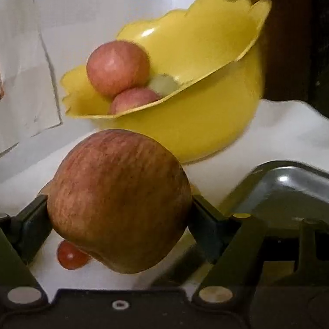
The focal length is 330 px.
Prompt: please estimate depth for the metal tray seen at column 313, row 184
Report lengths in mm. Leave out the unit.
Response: 242

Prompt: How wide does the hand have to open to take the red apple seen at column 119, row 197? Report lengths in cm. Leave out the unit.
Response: 5.3

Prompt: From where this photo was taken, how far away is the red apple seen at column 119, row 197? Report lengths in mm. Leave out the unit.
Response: 106

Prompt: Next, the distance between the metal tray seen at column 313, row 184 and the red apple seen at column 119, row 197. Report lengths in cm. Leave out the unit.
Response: 21.8

